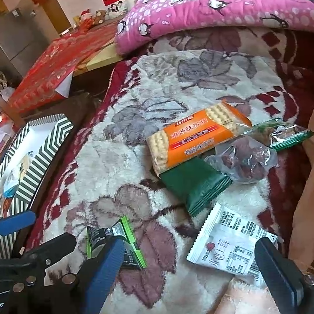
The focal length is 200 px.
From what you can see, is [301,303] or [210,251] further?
[210,251]

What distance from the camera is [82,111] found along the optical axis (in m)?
0.431

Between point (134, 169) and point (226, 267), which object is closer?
point (226, 267)

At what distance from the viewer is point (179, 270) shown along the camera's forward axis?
6.71 inches

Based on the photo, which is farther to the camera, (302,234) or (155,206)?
(155,206)

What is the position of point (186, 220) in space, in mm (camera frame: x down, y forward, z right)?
(67, 197, 31)

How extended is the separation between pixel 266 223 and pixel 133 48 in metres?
0.522

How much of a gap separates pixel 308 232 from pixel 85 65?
2.491 feet

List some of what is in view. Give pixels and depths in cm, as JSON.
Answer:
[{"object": "white sachet", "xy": [230, 243], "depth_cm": 15.3}]

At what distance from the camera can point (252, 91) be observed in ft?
0.991

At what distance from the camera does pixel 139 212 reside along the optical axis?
21.9 cm

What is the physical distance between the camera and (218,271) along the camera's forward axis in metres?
0.159

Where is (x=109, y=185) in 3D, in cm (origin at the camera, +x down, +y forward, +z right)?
(3.7, 25.8, -6.5)

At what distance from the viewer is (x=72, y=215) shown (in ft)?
0.837

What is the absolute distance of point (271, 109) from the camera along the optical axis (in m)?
0.264

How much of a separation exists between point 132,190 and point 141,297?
127 millimetres

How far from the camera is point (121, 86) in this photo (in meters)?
0.441

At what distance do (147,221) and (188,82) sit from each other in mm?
269
